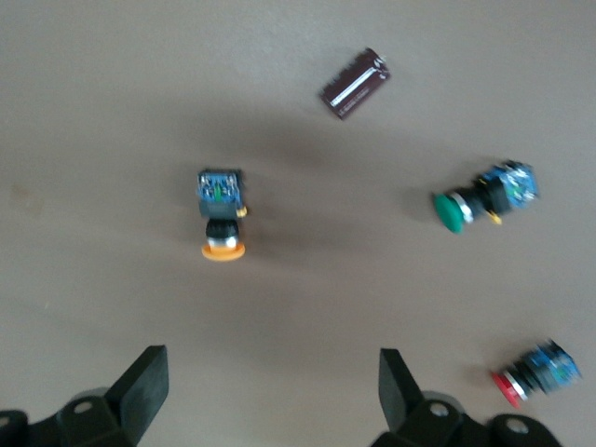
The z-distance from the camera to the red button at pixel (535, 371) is 38 cm.
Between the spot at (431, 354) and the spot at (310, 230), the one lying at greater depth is the spot at (431, 354).
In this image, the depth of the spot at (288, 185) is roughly 33 cm.
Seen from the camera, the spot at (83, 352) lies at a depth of 40 cm.
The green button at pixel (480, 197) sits 31 cm from the camera.
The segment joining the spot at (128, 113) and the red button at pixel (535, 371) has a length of 48 cm.
